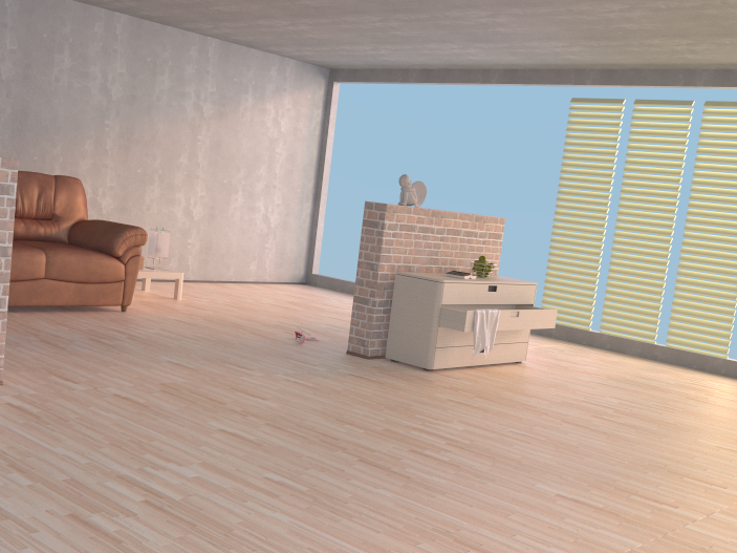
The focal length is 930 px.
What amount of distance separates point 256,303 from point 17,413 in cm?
465

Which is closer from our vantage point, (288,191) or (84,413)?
(84,413)

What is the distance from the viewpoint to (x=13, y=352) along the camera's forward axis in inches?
204

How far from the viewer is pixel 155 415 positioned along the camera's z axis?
4187 mm

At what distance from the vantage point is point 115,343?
5.79m

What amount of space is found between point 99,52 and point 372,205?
3.68 m

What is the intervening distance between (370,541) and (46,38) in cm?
661

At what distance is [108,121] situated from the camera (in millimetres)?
8727

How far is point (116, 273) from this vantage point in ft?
22.9

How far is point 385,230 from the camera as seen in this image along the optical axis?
6.25 meters

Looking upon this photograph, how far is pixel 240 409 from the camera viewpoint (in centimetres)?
447

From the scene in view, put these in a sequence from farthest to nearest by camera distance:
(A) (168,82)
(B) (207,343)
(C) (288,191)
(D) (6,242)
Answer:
(C) (288,191) → (A) (168,82) → (B) (207,343) → (D) (6,242)

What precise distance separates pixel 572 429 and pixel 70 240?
14.2 feet

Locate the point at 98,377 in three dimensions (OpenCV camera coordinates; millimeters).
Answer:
(-1393, 520, 4806)

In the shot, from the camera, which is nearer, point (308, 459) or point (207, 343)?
point (308, 459)

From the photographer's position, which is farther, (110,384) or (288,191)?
(288,191)

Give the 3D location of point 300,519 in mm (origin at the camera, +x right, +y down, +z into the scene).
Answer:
(-226, 806, 3057)

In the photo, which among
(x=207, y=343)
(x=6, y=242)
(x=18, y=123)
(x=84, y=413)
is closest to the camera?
(x=84, y=413)

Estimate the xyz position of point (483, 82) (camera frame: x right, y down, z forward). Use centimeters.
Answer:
(114, -191, 924)

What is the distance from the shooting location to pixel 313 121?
418 inches

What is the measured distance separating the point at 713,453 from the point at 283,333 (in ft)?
11.0

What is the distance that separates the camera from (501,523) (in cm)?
326

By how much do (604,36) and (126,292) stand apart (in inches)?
159
